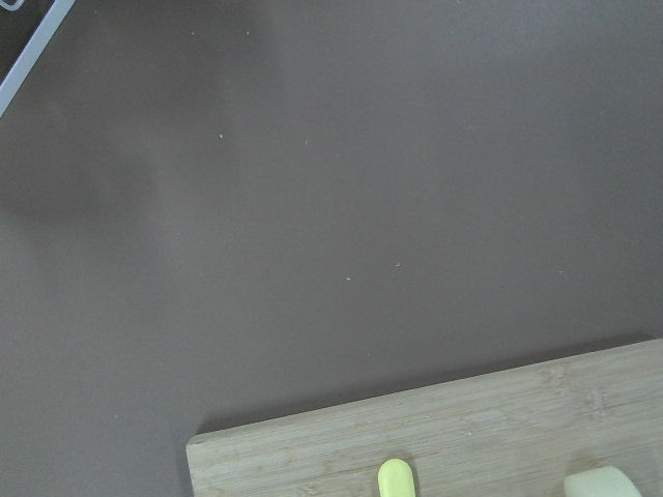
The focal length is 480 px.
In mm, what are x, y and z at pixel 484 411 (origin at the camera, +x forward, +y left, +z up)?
(313, -99, -104)

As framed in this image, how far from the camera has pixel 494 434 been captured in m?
0.31

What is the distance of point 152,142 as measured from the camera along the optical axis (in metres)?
0.34

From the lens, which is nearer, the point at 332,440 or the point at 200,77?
the point at 332,440

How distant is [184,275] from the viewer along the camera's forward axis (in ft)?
1.08

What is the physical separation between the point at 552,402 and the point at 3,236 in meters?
0.38

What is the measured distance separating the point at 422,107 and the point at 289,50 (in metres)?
0.10

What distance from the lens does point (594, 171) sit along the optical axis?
1.110 ft

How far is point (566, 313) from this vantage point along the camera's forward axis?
331mm

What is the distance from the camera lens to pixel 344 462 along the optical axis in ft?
1.01

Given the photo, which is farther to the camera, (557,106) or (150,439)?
(557,106)

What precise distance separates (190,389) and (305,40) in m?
0.26

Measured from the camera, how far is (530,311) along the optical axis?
1.084 ft

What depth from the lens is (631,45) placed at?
1.133 ft

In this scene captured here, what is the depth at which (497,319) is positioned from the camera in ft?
1.08

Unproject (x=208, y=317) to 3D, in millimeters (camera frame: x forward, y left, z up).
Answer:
(327, 84, -45)

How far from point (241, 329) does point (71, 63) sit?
22.2cm

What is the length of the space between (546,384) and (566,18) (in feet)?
0.85

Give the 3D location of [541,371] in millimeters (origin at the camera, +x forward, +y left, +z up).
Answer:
(315, -137, -79)

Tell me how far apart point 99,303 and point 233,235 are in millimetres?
101
